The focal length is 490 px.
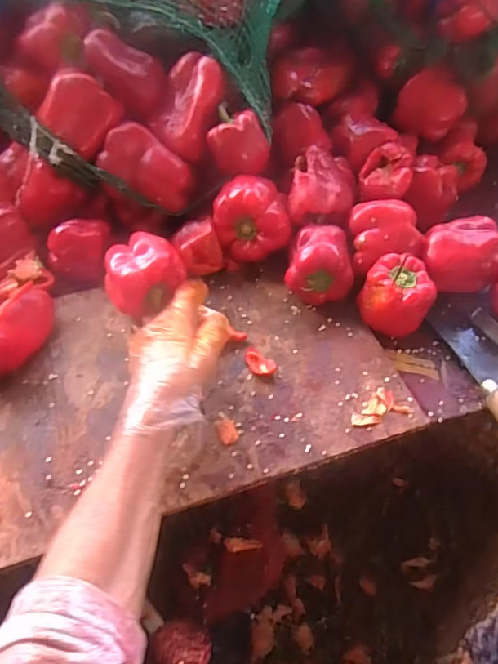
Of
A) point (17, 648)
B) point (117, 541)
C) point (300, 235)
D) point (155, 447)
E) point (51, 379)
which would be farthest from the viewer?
point (300, 235)

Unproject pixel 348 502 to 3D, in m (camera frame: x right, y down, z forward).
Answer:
(0.163, 0.281, 0.804)

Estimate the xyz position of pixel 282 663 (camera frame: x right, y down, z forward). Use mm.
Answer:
(45, 441, 651)

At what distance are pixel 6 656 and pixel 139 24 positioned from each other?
2.198 ft

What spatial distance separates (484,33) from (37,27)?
0.566 metres

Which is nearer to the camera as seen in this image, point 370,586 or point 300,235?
point 300,235

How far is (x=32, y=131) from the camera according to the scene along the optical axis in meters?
0.655

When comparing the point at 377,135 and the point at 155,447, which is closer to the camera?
the point at 155,447

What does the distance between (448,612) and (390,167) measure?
0.621m

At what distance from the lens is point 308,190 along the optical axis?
0.573 m

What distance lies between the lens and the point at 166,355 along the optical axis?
45.1 cm

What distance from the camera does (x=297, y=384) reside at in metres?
0.522

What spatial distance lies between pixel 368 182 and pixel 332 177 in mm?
48

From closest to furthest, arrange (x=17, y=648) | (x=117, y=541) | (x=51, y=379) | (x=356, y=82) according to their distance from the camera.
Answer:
1. (x=17, y=648)
2. (x=117, y=541)
3. (x=51, y=379)
4. (x=356, y=82)

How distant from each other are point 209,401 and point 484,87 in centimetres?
59.7

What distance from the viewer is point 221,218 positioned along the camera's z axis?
0.586 m

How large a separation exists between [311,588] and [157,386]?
47.3 cm

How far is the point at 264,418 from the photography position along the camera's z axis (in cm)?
49.8

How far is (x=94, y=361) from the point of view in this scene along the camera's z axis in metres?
0.537

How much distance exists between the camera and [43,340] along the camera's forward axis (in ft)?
1.786

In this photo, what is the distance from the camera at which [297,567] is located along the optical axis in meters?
0.726

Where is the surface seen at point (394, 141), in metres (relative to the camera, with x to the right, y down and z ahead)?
(0.189, -0.247, 0.636)

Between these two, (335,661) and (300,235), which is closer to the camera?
(300,235)
